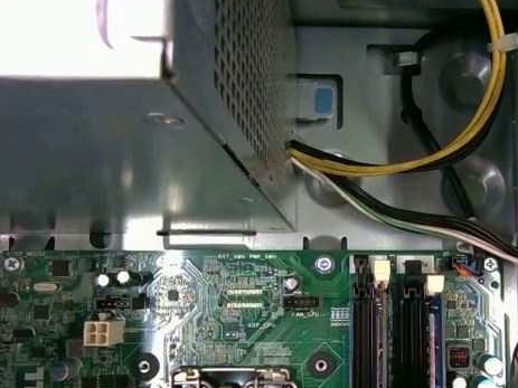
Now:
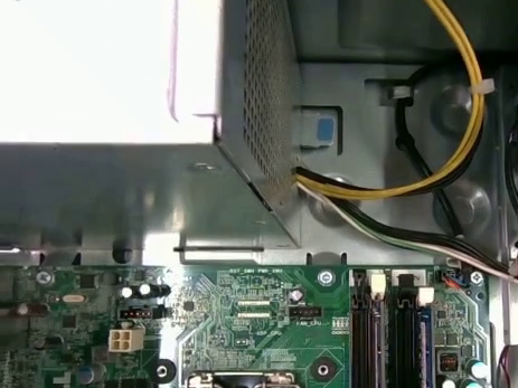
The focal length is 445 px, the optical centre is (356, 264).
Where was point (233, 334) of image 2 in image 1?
[222, 326]
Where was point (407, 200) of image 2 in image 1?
[414, 179]
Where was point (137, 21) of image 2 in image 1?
out of view
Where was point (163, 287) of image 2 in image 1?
[145, 275]
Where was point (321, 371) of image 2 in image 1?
[319, 367]
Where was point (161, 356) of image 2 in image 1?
[143, 350]
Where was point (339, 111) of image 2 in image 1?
[339, 80]
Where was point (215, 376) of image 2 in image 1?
[202, 372]
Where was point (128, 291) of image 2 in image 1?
[104, 278]
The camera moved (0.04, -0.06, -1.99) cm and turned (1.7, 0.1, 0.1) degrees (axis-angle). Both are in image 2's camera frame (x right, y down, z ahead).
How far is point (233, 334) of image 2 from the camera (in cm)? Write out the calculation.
Match in image 1: (222, 326)
Lens distortion: small
Without the rotation = (222, 326) rotated by (-1.7, -0.1, -0.1) degrees = (221, 340)
Disparity in x = 221 − 233 = -12 px
Pixels from centre = 221 − 356 = -135 px
Depth = (focal length × move right − pixels from centre × move ahead) / disparity = (445 × 0.04 − (-135) × (-1.99)) / (-12) = (17.8 − 268.65) / (-12) = -250.85 / (-12) = 20.9 cm
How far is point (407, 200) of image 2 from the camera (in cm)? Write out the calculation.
Match in image 1: (414, 179)
Lens distortion: small
Without the rotation = (414, 179) rotated by (-1.7, -0.1, -0.1) degrees = (413, 193)
Disparity in y = 193 − 200 = -7 px, too small to triangulate
Depth by eye ≈ 22.8 cm
